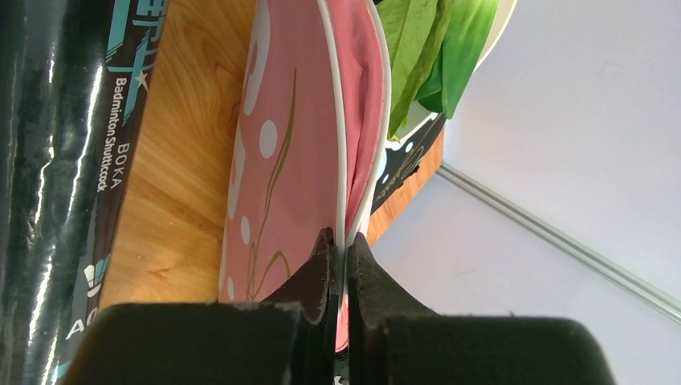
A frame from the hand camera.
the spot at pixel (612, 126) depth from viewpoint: 19.7 in
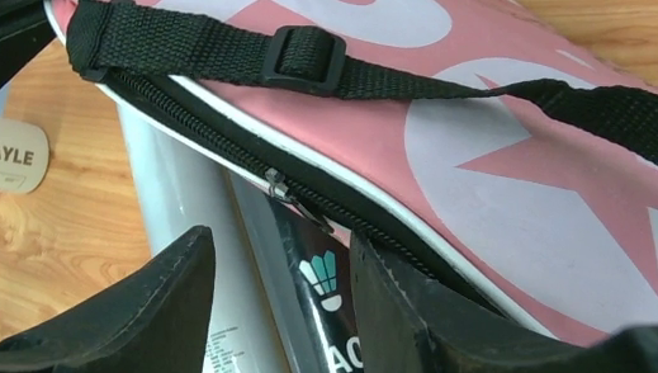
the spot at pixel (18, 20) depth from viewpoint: 7.3 in
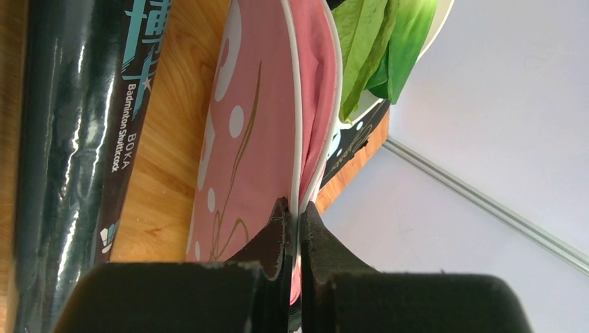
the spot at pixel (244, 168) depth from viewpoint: 7.2 in
